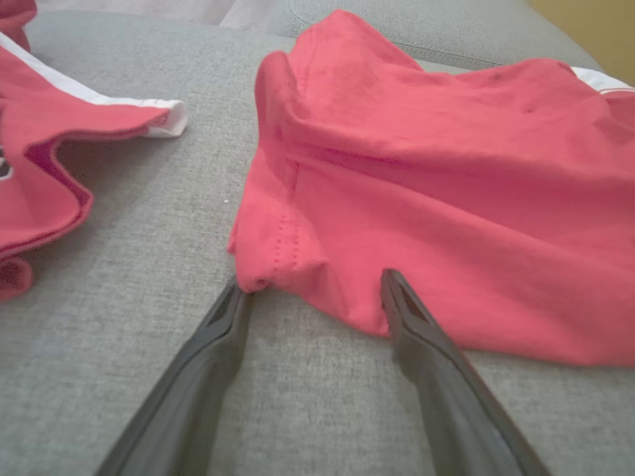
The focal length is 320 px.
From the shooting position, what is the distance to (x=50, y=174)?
0.306 feet

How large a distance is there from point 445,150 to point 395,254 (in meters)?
0.04

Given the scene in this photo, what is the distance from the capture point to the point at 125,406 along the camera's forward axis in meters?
0.08

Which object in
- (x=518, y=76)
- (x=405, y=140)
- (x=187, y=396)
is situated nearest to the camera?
(x=187, y=396)

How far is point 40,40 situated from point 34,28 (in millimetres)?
27

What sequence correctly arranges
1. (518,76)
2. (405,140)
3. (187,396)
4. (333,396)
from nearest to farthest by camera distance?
(187,396) → (333,396) → (405,140) → (518,76)

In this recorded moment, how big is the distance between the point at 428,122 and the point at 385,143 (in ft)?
0.26

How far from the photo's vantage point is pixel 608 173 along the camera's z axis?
4.94 inches

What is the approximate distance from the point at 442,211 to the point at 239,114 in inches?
4.31

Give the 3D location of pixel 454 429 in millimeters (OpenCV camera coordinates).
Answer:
(26, 37, 60)

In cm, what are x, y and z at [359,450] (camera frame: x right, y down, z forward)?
(1.1, 5.3, 7.8)

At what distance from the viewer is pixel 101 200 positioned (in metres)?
0.11

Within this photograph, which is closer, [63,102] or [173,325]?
[173,325]

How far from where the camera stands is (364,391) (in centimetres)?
8.7

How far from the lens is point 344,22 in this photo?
0.21m

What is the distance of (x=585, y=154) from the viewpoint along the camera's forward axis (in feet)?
0.53

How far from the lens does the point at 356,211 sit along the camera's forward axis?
12.1 centimetres

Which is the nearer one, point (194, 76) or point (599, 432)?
point (599, 432)

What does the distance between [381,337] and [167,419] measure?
61 mm

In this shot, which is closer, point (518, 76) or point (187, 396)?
point (187, 396)

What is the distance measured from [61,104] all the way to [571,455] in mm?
218

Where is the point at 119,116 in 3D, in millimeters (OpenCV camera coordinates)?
(-75, -46, 122)

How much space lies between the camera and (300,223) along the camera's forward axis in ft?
0.34
